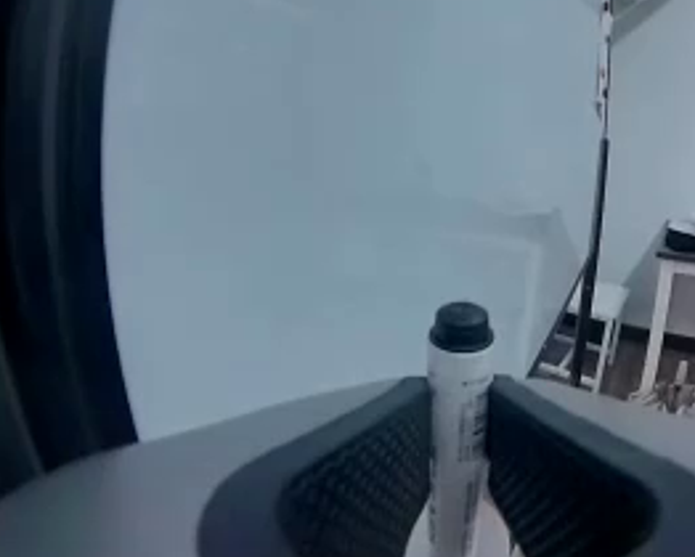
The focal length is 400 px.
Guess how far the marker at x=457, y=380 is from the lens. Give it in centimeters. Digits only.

10.3

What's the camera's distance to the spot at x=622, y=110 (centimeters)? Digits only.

169.9

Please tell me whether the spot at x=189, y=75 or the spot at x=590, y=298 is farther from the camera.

spot at x=590, y=298

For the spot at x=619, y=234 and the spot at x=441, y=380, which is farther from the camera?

spot at x=619, y=234

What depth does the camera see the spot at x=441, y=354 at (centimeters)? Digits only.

10.3

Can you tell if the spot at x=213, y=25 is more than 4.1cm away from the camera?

yep

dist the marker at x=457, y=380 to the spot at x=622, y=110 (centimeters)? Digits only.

233.9

